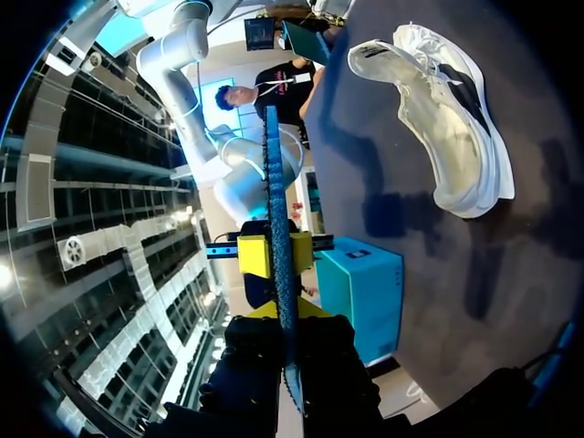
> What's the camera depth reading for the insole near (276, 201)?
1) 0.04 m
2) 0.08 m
2
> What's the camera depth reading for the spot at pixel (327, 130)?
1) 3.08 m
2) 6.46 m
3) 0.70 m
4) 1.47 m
3
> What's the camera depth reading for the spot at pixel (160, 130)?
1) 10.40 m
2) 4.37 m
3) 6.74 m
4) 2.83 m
2
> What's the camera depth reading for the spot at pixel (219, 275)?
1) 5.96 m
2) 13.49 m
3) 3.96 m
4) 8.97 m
1
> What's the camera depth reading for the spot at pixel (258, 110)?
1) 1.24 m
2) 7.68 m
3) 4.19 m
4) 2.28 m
1
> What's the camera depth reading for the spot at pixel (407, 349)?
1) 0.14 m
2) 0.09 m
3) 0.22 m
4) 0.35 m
4
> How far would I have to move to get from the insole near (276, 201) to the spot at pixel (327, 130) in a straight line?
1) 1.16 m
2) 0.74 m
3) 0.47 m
2
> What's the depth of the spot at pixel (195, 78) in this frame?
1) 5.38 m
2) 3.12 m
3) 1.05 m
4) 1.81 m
4
